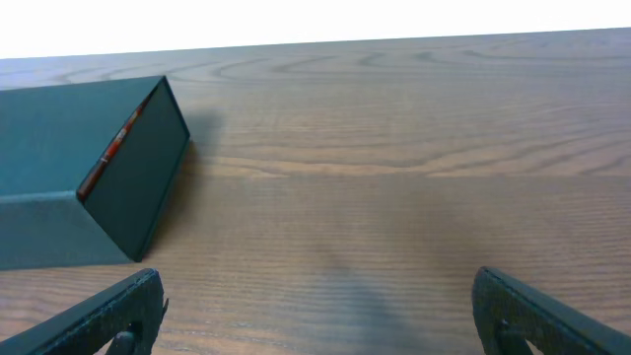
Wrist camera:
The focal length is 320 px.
Query: left shift needed to align gripper with the container at (68, 138)? Write 1 for yes and 0 for no.
Result: 1
Query: How far is the container at (68, 138) in front of your fingers, counting only the direction they point in inches?
Result: 6.8 inches forward.
